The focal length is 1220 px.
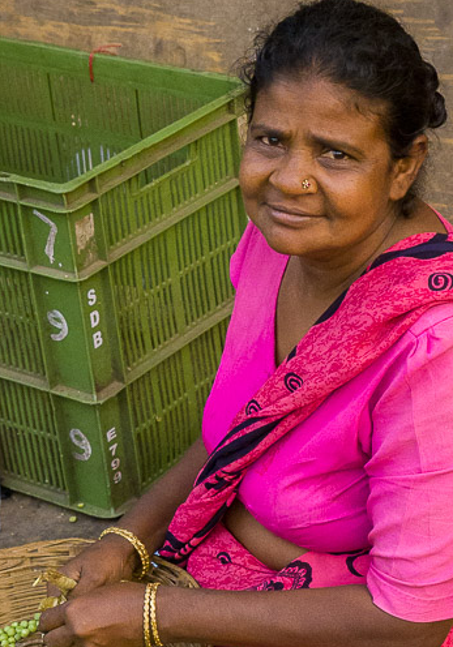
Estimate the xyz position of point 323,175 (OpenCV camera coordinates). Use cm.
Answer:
(16, -25, 207)

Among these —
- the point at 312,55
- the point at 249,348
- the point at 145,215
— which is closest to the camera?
the point at 312,55

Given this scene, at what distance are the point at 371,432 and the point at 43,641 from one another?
797 millimetres

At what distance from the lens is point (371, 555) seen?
213 centimetres

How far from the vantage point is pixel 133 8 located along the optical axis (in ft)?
14.2

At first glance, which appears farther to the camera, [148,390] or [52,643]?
[148,390]

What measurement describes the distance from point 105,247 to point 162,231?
253mm

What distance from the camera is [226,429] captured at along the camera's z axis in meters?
2.55

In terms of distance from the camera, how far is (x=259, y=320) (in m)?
2.52

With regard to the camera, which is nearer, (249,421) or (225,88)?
(249,421)

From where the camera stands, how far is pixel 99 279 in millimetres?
3490

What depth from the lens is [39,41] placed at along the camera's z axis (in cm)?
458

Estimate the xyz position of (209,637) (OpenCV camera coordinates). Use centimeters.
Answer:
(-3, 58, 223)

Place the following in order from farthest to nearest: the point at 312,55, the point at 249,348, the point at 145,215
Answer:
the point at 145,215 → the point at 249,348 → the point at 312,55

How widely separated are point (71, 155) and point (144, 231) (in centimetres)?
82

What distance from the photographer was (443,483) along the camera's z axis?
2.02 m

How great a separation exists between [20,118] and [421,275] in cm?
260

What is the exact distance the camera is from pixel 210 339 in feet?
13.2

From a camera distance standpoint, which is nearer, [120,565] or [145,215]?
[120,565]

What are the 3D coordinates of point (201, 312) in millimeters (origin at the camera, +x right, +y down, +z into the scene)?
(-79, -34, 3931)

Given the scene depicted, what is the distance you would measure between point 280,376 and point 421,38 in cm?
193

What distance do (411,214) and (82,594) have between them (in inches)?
38.0

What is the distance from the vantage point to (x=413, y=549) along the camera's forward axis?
2032 millimetres
